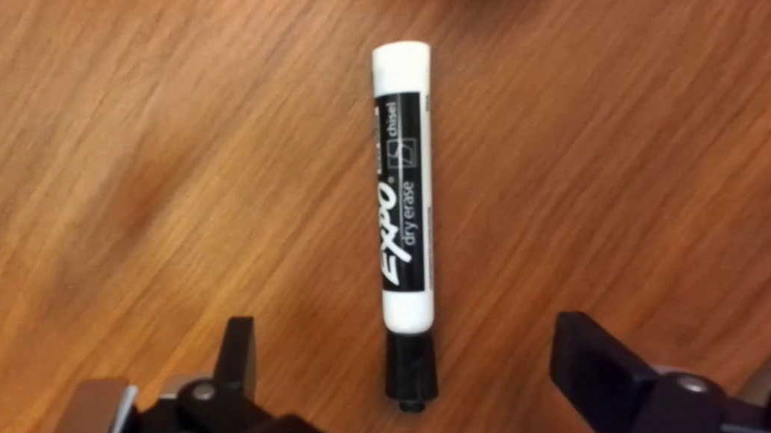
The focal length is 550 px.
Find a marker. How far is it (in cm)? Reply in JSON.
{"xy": [399, 58], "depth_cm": 16.8}
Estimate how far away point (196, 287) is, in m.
0.199
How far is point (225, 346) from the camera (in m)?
0.136
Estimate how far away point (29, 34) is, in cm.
19.5
